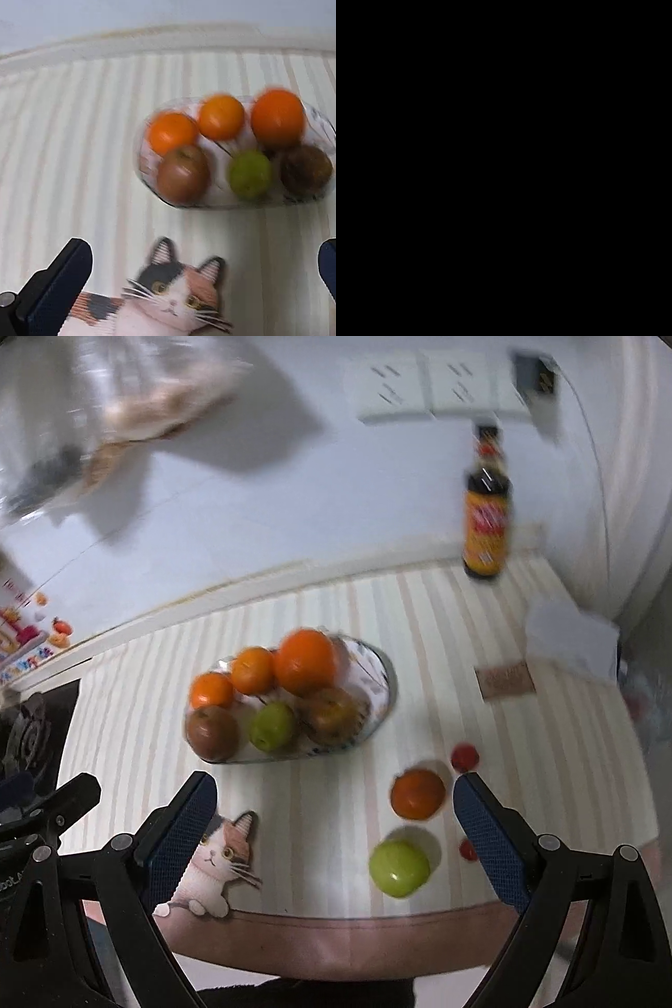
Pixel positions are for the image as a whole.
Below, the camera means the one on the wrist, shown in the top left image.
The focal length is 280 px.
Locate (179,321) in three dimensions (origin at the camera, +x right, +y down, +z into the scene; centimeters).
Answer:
(0.9, 18.0, 28.9)

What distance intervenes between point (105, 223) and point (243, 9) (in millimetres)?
392

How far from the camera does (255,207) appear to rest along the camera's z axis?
336 millimetres

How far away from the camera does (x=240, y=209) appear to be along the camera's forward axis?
33.8cm

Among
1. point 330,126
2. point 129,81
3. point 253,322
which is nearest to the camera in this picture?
point 253,322

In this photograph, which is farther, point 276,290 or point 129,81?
point 129,81

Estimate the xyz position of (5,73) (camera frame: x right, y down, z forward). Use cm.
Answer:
(-35.8, -19.7, 50.2)

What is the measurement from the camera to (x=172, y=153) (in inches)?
11.94

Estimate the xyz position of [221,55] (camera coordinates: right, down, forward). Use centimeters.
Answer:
(9.1, -20.1, 45.6)

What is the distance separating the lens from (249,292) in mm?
293

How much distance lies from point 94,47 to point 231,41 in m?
0.248

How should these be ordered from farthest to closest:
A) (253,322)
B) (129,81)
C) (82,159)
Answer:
1. (129,81)
2. (82,159)
3. (253,322)

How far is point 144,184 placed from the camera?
0.338 metres

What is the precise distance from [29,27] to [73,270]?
492 millimetres

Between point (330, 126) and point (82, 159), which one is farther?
point (82, 159)

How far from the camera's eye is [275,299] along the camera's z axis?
0.934 feet

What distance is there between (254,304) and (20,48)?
0.591 m

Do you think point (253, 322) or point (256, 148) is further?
point (256, 148)

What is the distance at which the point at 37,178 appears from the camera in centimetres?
39.2

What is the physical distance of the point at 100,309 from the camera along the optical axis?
30.5 cm

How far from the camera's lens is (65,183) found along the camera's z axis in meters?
0.383

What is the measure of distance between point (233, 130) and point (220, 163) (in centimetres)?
4.8

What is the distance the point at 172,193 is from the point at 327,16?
1.327 ft
